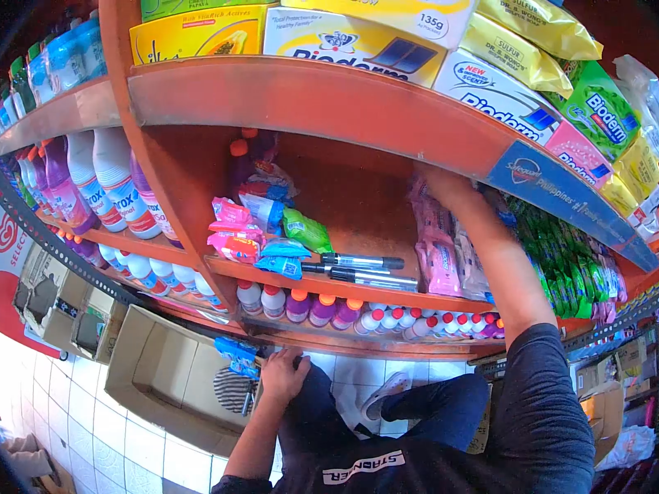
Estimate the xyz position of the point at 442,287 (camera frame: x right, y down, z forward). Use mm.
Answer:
(173, 62, 356)

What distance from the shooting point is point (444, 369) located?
91.9cm

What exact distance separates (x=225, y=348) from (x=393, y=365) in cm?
65.3

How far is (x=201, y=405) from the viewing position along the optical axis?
691mm

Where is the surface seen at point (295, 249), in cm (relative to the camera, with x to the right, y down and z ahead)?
(-4.2, 0.3, 31.7)

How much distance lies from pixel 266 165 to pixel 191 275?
27.8 cm

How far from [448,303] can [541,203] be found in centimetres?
24.0

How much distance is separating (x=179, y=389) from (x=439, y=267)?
961 mm

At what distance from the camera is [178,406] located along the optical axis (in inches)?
26.41

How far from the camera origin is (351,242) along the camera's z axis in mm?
440

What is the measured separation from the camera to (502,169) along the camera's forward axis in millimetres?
144

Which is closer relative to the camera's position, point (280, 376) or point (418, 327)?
point (280, 376)

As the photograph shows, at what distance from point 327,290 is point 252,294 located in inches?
6.52

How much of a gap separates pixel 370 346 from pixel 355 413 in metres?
0.27

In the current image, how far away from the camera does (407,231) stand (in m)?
0.45

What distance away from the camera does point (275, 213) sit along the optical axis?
1.069ft

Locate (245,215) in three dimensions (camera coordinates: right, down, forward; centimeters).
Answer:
(-10.5, -3.9, 30.5)

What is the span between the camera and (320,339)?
881mm

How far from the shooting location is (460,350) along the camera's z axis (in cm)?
91.3
